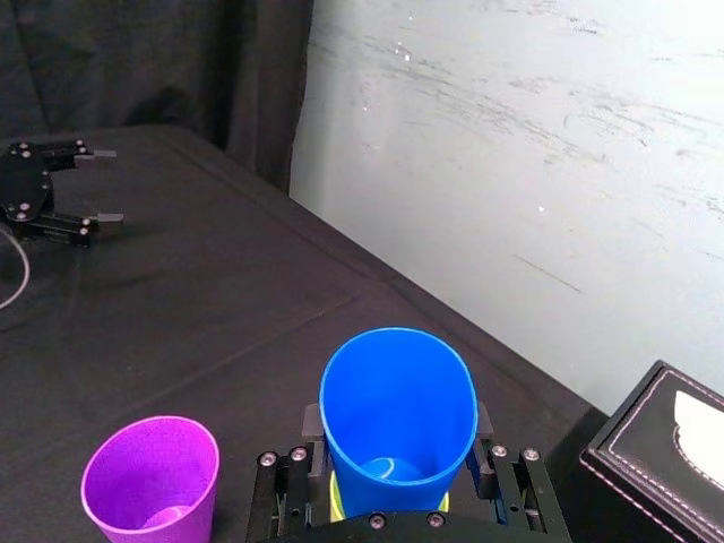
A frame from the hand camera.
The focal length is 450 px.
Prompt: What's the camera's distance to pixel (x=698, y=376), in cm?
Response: 56.4cm

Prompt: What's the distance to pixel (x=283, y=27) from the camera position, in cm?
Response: 77.0cm

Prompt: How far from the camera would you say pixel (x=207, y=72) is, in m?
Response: 0.793m

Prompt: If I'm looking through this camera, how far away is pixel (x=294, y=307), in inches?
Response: 18.3in

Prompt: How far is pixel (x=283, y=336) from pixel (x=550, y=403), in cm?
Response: 25.6cm

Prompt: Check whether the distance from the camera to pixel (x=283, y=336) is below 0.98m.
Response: yes

